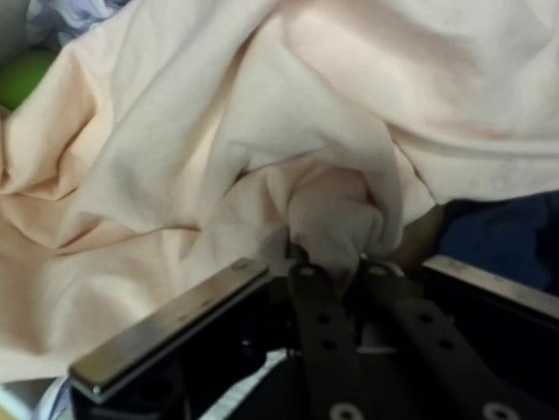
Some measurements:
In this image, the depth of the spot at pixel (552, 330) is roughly 10.0 cm.
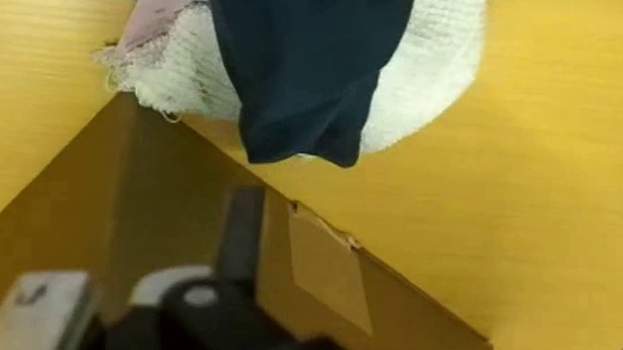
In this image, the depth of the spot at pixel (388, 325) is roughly 55.1 cm.
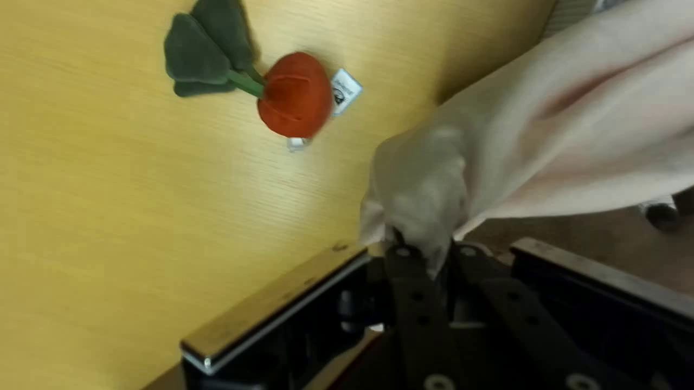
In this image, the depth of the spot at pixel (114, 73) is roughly 43.7 cm.
